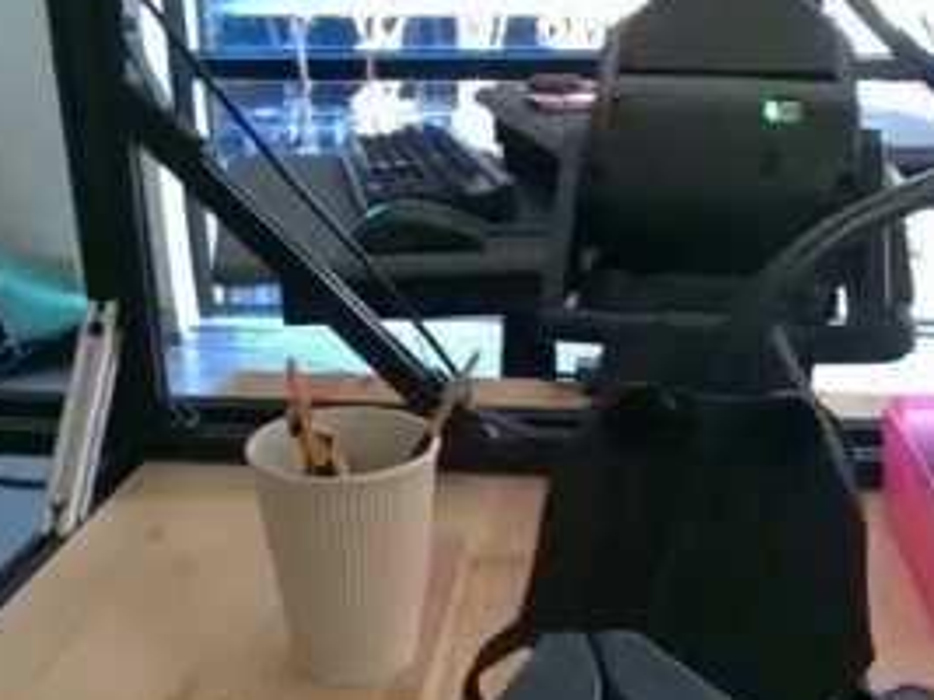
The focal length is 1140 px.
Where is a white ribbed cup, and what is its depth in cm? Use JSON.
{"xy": [351, 526], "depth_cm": 47.0}
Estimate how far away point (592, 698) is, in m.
0.09
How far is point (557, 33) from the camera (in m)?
3.44
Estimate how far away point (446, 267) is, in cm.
97.7
